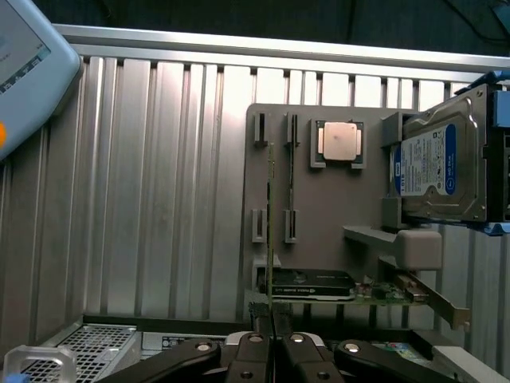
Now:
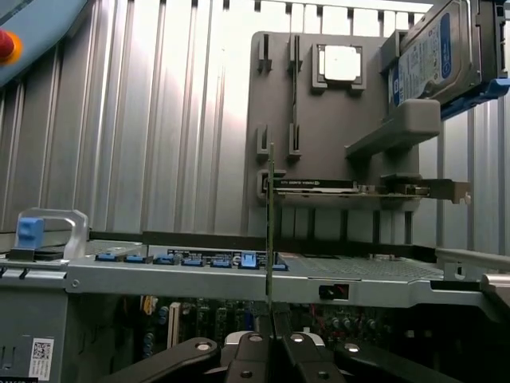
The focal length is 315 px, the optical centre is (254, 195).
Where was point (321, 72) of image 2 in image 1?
[320, 151]
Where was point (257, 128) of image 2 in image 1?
[252, 211]
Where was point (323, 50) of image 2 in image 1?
[322, 127]
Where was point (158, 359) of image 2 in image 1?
on the gripper
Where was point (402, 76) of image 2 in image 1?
[404, 162]
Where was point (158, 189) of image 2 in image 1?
[151, 271]
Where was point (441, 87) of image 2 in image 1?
[444, 201]
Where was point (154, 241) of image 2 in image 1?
[149, 328]
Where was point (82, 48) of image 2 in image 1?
[70, 120]
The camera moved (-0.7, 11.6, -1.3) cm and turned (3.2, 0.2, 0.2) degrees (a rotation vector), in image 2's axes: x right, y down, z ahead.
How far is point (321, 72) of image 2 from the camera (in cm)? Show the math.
Same point in image 1: (320, 151)
Lens distortion: small
Without the rotation = (320, 151) rotated by (-3.2, -0.2, -0.2) degrees = (318, 169)
Disparity in y = 169 − 72 = 97 px
Pixels from centre = 169 − 195 = -26 px
Depth = (focal length × move down − pixels from centre × move ahead) / disparity = (315 × 11.6 − (-26) × (-1.3)) / 97 = (3654 − 33.8) / 97 = 3620.2 / 97 = 37.3 cm
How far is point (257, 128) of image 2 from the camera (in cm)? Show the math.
Same point in image 1: (252, 211)
Lens distortion: small
Without the rotation = (252, 211) rotated by (-3.2, -0.2, -0.2) degrees = (251, 229)
Disparity in y = 229 − 128 = 101 px
Pixels from centre = 229 − 195 = 34 px
Depth = (focal length × move down − pixels from centre × move ahead) / disparity = (315 × 11.6 − 34 × (-1.3)) / 101 = (3654 − (-44.2)) / 101 = 3698.2 / 101 = 36.6 cm
